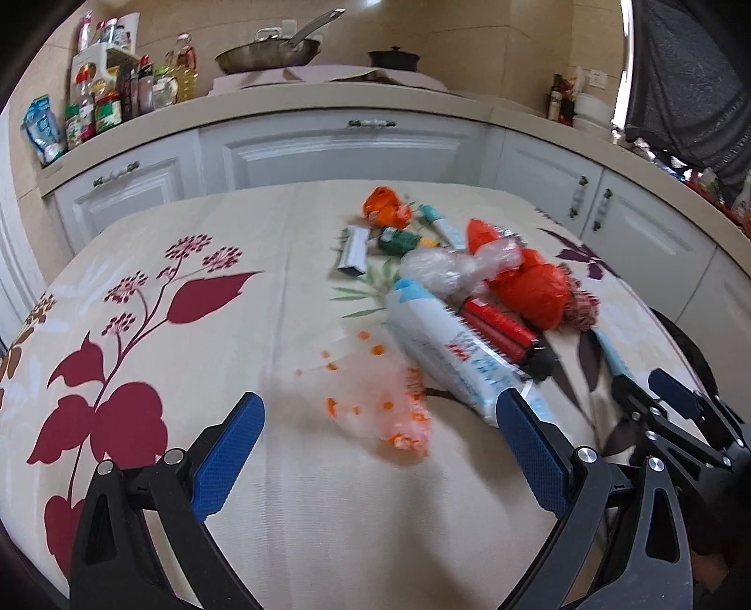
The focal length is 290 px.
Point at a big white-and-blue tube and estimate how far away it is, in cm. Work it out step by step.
Location: (450, 357)
Edge pixels: (444, 386), (483, 342)
Apparent size = sqrt((483 - 444)**2 + (386 - 342)**2) = 59 px
Physical size ~ 3.1 cm
Depth = focal length * physical size / apparent size = 290 * 3.1 / 59 = 15.2 cm
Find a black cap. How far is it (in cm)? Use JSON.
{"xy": [539, 363], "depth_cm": 14.9}
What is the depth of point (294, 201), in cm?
34.5
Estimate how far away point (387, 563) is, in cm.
8.4
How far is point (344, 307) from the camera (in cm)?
19.6
